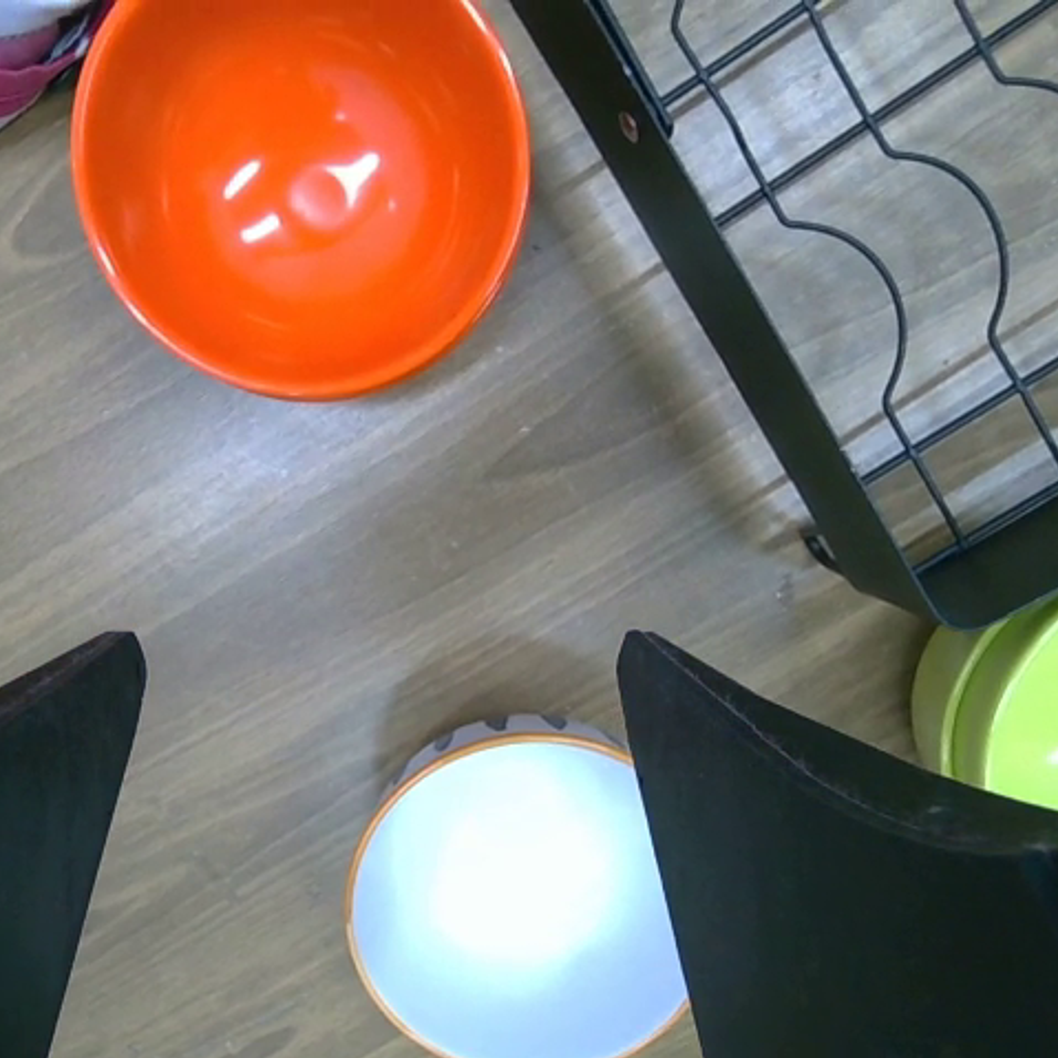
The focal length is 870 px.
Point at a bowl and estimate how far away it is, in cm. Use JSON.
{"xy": [301, 175], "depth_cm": 23.7}
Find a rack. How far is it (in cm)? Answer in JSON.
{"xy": [997, 557], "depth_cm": 24.4}
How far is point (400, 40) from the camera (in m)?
0.219
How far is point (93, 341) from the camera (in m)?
0.289
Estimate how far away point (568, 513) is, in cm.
29.0
